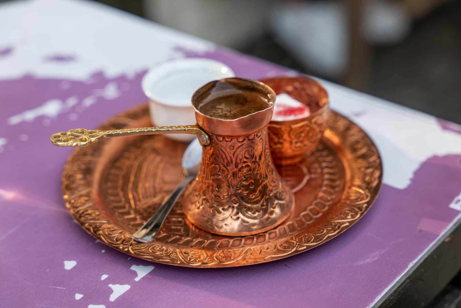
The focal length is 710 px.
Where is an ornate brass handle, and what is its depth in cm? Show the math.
Pixel: (99, 134)
Edge pixels: (50, 138), (204, 131)
Size in the image = sqrt((204 - 50)^2 + (138 - 131)^2) = 154 px
True size ≈ 8.8 cm
Distance = focal length * true size / size in the image = 710 * 8.8 / 154 = 40.6 cm
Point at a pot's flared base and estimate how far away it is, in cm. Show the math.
Pixel: (239, 220)
Edge pixels: (187, 218), (289, 215)
Size in the image = sqrt((289 - 187)^2 + (218 - 215)^2) = 102 px
True size ≈ 6.3 cm
Distance = focal length * true size / size in the image = 710 * 6.3 / 102 = 43.9 cm
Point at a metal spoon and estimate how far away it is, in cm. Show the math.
Pixel: (169, 202)
Edge pixels: (143, 241), (201, 145)
Size in the image = sqrt((201 - 143)^2 + (241 - 145)^2) = 112 px
True size ≈ 7.4 cm
Distance = focal length * true size / size in the image = 710 * 7.4 / 112 = 46.9 cm
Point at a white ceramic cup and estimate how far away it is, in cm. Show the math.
Pixel: (179, 90)
Edge pixels: (152, 121), (207, 59)
Size in the image = sqrt((207 - 152)^2 + (121 - 59)^2) = 83 px
True size ≈ 6.3 cm
Distance = focal length * true size / size in the image = 710 * 6.3 / 83 = 53.9 cm
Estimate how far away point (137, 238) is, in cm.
43.5
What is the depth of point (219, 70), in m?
0.541
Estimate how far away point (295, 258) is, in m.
0.428
